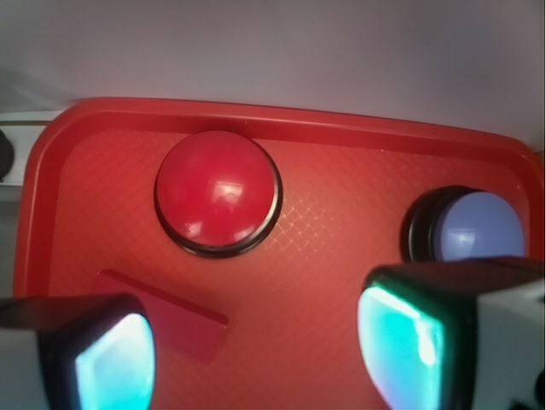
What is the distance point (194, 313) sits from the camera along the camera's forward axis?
184 mm

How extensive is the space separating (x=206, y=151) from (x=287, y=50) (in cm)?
7.2

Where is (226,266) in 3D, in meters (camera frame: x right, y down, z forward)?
(-0.023, 0.041, 0.199)

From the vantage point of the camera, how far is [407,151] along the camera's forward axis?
21.6cm

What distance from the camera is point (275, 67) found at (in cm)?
15.8

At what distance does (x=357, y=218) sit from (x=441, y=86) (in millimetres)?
100

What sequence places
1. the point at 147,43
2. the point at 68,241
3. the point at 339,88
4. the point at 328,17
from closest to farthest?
the point at 328,17 < the point at 147,43 < the point at 339,88 < the point at 68,241

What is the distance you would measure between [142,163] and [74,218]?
2.45 inches

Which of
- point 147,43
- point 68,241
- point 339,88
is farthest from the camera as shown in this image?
point 68,241

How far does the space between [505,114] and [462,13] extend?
0.11 m

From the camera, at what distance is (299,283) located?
0.657ft

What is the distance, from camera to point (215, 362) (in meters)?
0.19

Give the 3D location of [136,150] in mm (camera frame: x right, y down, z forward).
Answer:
(-91, -43, 206)

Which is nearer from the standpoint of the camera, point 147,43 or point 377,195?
point 147,43

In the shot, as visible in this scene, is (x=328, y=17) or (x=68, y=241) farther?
(x=68, y=241)

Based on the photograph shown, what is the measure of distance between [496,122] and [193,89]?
218 millimetres

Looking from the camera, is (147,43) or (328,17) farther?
(147,43)

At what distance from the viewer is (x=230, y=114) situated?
19.9 centimetres

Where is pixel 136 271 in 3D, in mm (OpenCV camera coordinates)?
(-86, 44, 196)

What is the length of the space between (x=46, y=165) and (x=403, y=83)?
0.793 ft

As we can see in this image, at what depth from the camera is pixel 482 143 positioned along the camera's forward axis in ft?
0.68

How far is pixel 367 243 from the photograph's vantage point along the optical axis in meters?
0.21

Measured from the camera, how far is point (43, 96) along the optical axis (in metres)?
0.19
